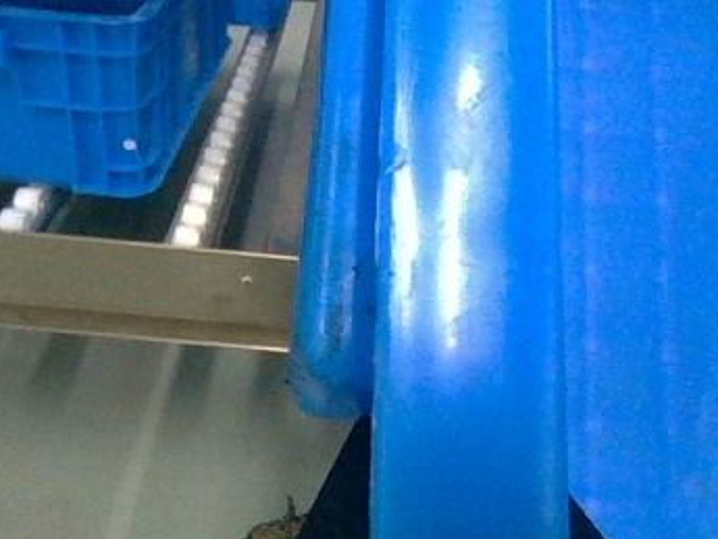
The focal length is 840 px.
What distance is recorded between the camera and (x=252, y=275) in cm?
67.9

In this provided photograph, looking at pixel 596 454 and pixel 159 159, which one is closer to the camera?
pixel 596 454

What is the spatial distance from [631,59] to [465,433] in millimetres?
210

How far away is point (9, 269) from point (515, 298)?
674 mm

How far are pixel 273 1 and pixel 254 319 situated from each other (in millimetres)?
574

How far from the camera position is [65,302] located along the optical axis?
69.6 cm

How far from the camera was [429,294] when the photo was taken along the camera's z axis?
7.2cm

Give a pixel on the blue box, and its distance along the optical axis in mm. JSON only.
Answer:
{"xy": [3, 26], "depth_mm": 637}

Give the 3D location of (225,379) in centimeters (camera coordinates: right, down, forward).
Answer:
(-16.5, 13.6, 104.8)

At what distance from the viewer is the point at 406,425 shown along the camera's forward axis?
6.9 centimetres

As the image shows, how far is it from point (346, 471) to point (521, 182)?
0.096 feet

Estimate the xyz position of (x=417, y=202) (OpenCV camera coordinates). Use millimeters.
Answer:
(5, -6, 75)

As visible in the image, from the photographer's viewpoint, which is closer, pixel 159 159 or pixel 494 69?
pixel 494 69

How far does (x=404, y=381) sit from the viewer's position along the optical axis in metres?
0.07

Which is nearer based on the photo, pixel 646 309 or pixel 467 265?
pixel 467 265

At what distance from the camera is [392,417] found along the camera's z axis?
71 millimetres

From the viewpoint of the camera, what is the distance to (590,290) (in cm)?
23.0

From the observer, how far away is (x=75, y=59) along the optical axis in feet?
2.15
